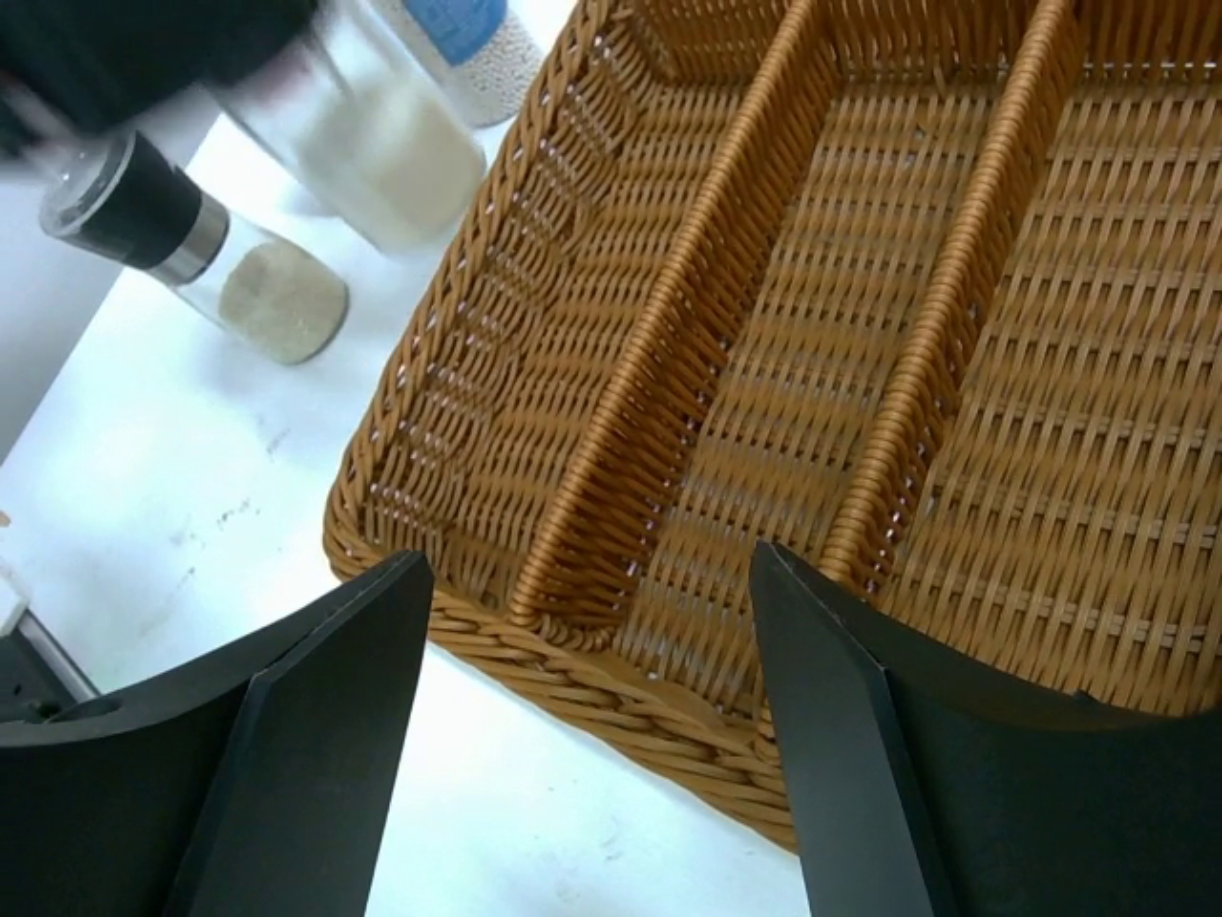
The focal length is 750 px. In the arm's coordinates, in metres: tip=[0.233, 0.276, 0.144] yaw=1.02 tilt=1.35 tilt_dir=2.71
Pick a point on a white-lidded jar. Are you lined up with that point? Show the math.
White-lidded jar: at (340, 106)
Going straight down, the gripper lands at: (766, 665)
Error right in the picture ≈ -0.110 m
Error up in the picture ≈ 0.198 m
Picture right, in the arm's axes = (cos(yaw), sin(yaw)) = (cos(1.02), sin(1.02)) = (0.523, 0.852)
Picture up, in the arm's axes = (-sin(yaw), cos(yaw)) = (-0.852, 0.523)
Move = error right · picture right + error up · picture up = -0.110 · (0.523, 0.852) + 0.198 · (-0.852, 0.523) = (-0.226, 0.010) m
Goal = tip + move = (0.233, 0.276) + (-0.226, 0.010) = (0.007, 0.286) m
Distance to move = √((-0.226)² + 0.010²) = 0.226 m
Lined up (within 0.02 m)? 0.226 ≥ 0.02, so no
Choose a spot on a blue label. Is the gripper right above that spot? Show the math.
Blue label: at (461, 27)
Going straight down, the gripper lands at: (766, 665)
Error right in the picture ≈ -0.105 m
Error up in the picture ≈ 0.311 m
Picture right, in the arm's axes = (cos(yaw), sin(yaw)) = (cos(1.02), sin(1.02)) = (0.523, 0.852)
Picture up, in the arm's axes = (-sin(yaw), cos(yaw)) = (-0.852, 0.523)
Move = error right · picture right + error up · picture up = -0.105 · (0.523, 0.852) + 0.311 · (-0.852, 0.523) = (-0.320, 0.073) m
Goal = tip + move = (0.233, 0.276) + (-0.320, 0.073) = (-0.087, 0.349) m
Distance to move = √((-0.320)² + 0.073²) = 0.328 m
Lined up (within 0.02 m)? 0.328 ≥ 0.02, so no
